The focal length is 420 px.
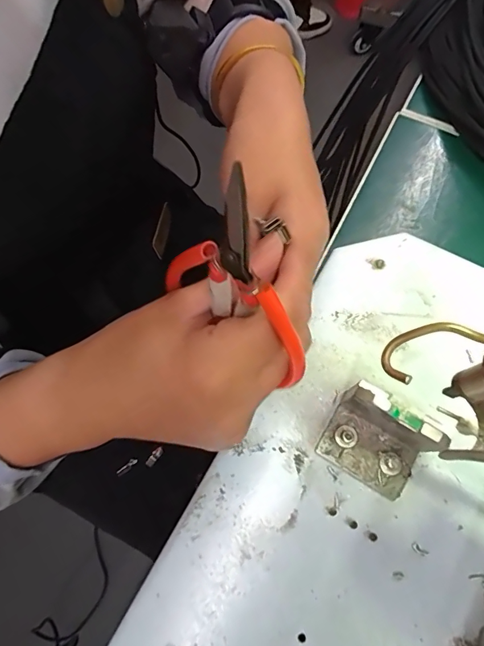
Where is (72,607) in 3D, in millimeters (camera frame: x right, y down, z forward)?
(-328, 549, 811)

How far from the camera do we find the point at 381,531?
0.741 ft

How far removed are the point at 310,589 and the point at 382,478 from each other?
69 mm

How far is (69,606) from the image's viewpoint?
81.1 cm

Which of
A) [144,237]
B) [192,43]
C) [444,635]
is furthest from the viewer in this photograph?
[144,237]

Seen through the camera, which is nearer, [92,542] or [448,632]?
[448,632]

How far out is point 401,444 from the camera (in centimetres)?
23.8

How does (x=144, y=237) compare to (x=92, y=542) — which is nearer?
(x=144, y=237)

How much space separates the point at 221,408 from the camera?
0.509 feet

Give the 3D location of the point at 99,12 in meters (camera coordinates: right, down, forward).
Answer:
(-0.072, -0.156, 0.212)

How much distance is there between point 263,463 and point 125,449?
232 millimetres

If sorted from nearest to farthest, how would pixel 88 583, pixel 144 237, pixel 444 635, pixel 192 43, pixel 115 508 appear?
1. pixel 444 635
2. pixel 192 43
3. pixel 144 237
4. pixel 115 508
5. pixel 88 583

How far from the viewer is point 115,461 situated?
1.385 feet

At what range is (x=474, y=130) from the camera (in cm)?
30.6

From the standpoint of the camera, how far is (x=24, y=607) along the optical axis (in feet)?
2.898

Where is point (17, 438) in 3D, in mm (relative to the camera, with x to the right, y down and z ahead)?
(-109, 56, 203)

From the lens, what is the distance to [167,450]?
43.5cm

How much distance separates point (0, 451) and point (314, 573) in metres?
0.171

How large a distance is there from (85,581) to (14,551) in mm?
234

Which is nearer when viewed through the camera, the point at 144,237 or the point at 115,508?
the point at 144,237

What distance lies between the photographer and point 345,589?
0.715 ft

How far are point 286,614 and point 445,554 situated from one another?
0.089m

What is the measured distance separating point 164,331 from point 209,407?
3.5cm
